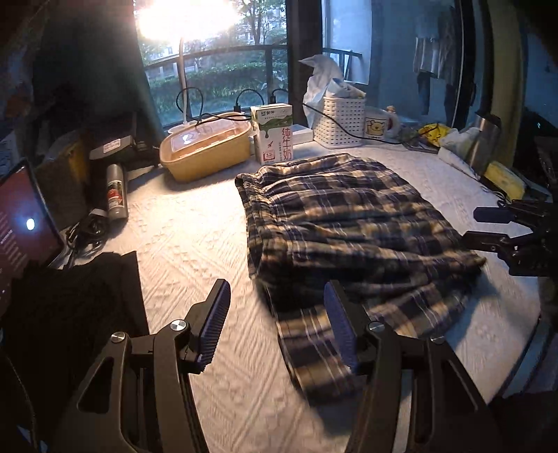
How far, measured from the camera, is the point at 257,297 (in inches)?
7.40

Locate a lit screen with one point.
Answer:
[21,216]

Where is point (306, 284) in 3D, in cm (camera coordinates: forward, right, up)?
(16.9, 2.3, -4.4)

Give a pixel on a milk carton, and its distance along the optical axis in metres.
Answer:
(276, 134), 0.350 metres

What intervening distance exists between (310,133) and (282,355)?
449 millimetres

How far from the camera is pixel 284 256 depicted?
0.539ft

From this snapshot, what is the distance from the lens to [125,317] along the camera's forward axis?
0.15 meters

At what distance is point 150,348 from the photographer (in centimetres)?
6.3

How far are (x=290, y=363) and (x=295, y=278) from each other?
67 mm

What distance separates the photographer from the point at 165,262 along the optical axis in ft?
0.71

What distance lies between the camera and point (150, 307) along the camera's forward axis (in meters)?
0.17

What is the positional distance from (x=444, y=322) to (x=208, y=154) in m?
0.37

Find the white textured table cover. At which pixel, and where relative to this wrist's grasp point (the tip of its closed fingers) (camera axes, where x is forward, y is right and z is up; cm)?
[195, 244], offset (10.7, -9.6, 1.9)

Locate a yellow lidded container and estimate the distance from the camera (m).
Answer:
[206, 146], 0.319 m

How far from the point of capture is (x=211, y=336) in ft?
0.26

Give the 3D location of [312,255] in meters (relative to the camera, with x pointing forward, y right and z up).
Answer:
(0.166, 0.027, -0.019)

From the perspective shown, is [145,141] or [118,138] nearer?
[118,138]

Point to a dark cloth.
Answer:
[70,307]

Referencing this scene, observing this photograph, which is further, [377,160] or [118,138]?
[377,160]

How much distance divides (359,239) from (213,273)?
0.15 metres

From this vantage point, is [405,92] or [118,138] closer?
[118,138]

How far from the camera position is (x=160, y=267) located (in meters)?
0.21
